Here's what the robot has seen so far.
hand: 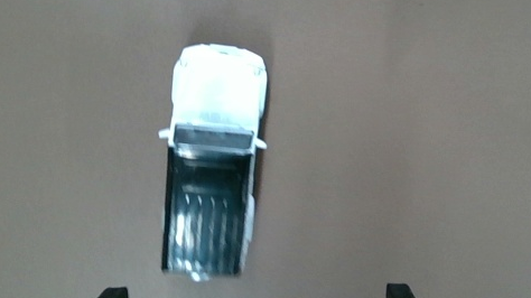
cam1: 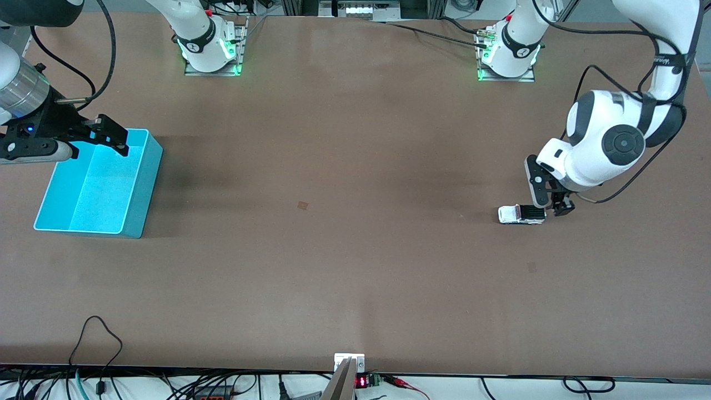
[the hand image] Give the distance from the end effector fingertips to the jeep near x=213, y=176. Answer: 3.1 in
